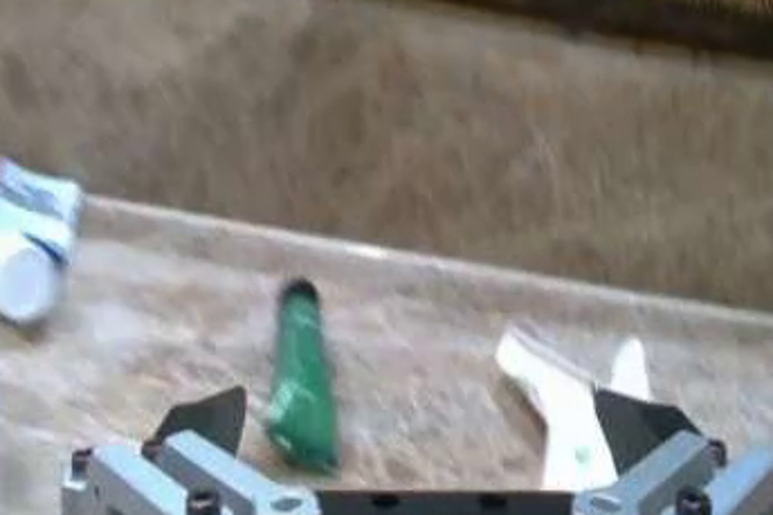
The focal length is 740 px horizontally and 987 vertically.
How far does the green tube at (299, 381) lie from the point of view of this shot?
0.329 m
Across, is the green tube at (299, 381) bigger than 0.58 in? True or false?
true
